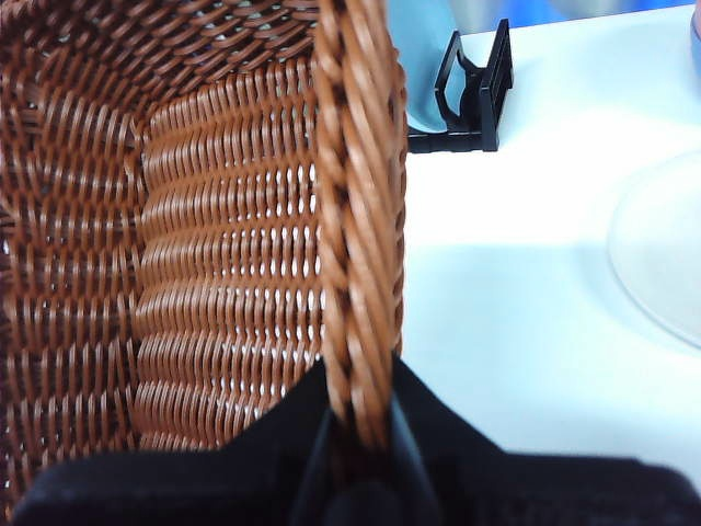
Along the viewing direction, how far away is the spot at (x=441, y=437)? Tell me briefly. The camera depth at the spot at (x=441, y=437) is 0.084m.
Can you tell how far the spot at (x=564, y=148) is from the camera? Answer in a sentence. The photo places the spot at (x=564, y=148) at a depth of 0.512m.
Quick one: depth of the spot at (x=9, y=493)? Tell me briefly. From the lens, the spot at (x=9, y=493) is about 0.226m away.
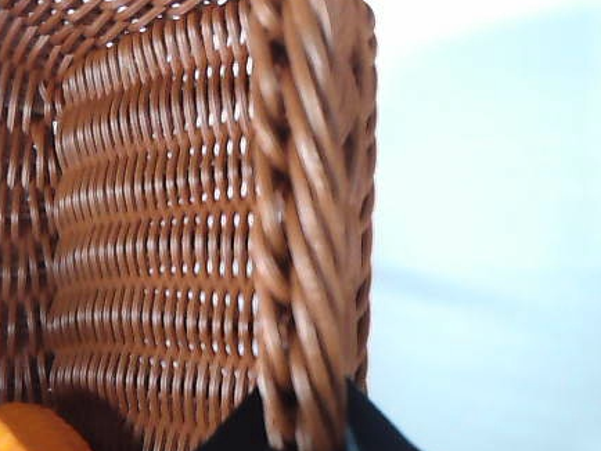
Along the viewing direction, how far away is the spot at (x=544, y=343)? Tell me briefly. The camera depth at the spot at (x=544, y=343) is 0.264m.
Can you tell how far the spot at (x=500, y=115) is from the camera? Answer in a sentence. The photo places the spot at (x=500, y=115) at a depth of 0.306m.
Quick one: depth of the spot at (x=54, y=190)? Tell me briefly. From the lens, the spot at (x=54, y=190) is about 0.246m away.
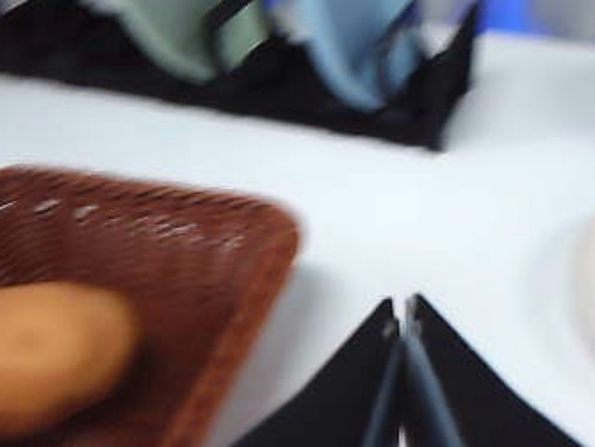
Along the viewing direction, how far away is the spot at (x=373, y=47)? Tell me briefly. The camera depth at the spot at (x=373, y=47) is 0.645m.
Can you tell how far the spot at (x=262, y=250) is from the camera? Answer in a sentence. The photo places the spot at (x=262, y=250) at a depth of 0.435m.
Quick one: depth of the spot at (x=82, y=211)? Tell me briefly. From the lens, the spot at (x=82, y=211) is about 0.471m away.
